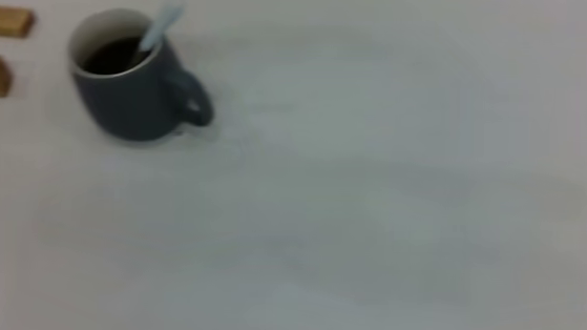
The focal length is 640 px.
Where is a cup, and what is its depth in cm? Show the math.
Position in the image: (131, 103)
Edge pixels: (92, 115), (173, 51)
Apparent span = sqrt((173 - 92)^2 + (115 - 51)^2) = 103 px
True span ≈ 8.6 cm
Distance from the camera = focal length * true span / apparent span = 640 * 8.6 / 103 = 53.4 cm
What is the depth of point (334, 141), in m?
0.554
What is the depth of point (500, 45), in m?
0.593
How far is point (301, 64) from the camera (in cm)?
59.5
